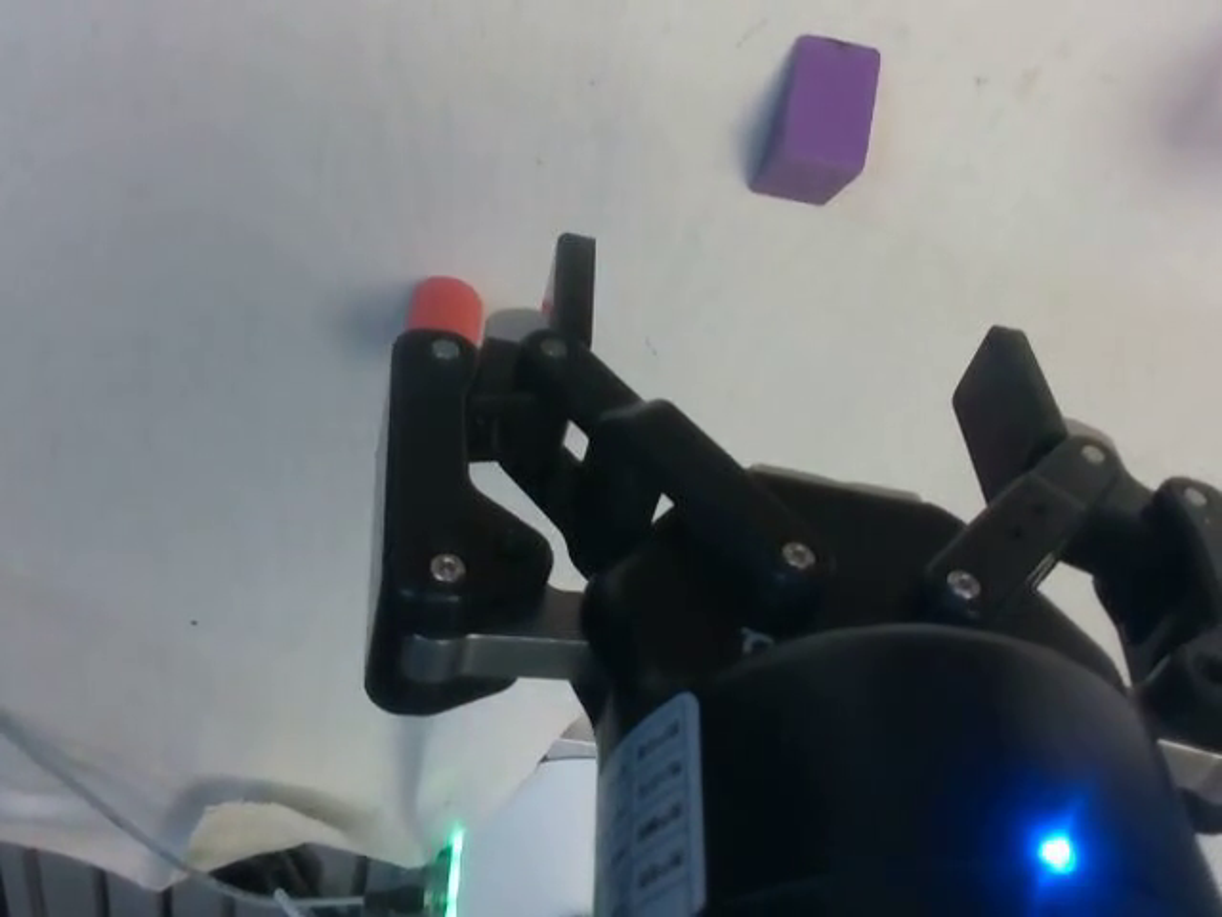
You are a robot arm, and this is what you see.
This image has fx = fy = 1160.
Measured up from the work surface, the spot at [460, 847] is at 1in.
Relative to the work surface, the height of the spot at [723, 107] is 0in.
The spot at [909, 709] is 13in above the work surface.
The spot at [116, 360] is 0in above the work surface.
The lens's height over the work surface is 15in.
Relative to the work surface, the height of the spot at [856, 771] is 13in.
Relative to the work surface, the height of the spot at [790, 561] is 12in.
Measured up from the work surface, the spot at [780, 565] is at 12in.
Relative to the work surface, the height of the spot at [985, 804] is 13in.
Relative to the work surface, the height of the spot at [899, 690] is 13in.
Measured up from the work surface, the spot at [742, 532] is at 11in.
